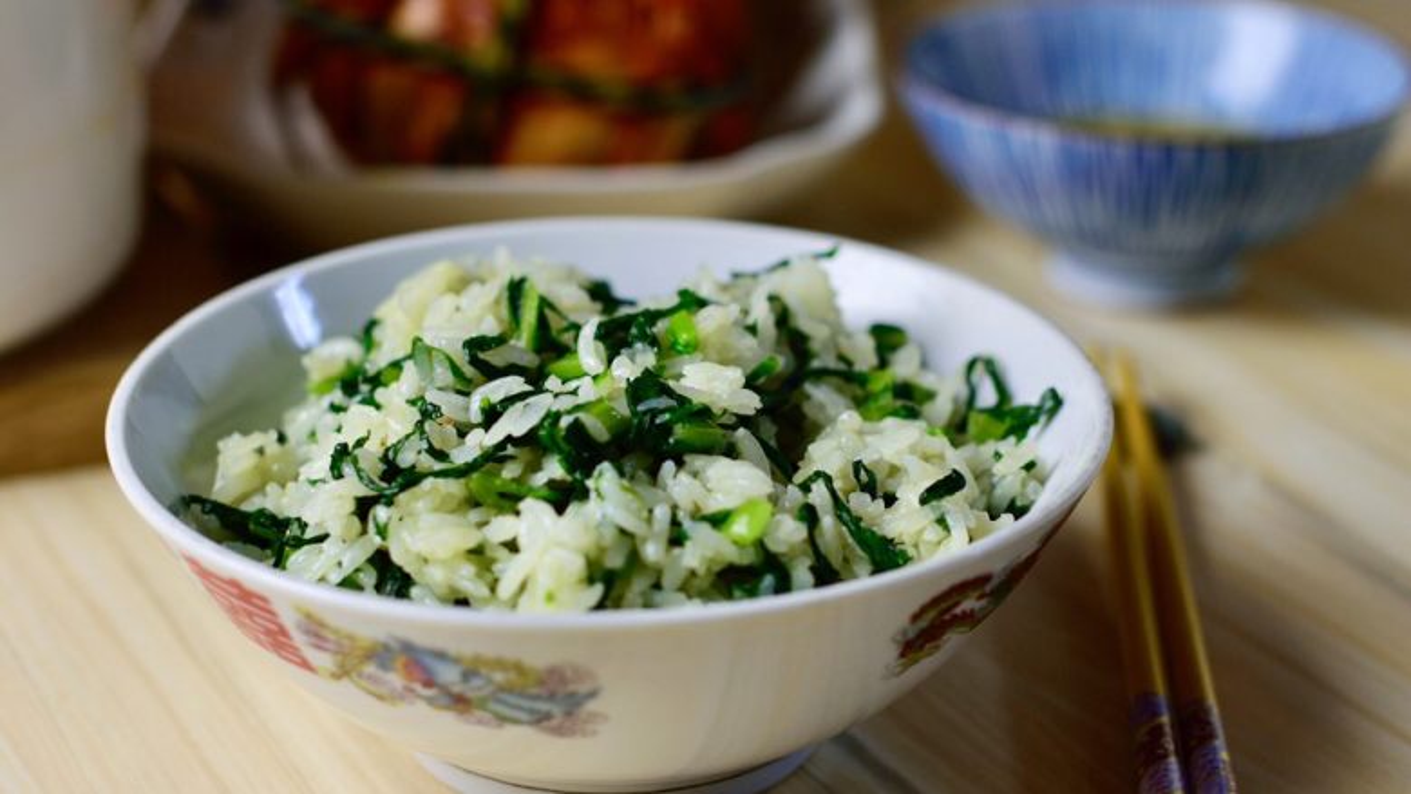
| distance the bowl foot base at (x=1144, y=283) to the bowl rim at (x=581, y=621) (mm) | 256 |
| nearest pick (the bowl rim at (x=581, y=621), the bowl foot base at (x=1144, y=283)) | bowl rim |
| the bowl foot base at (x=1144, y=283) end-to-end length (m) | 0.04 |
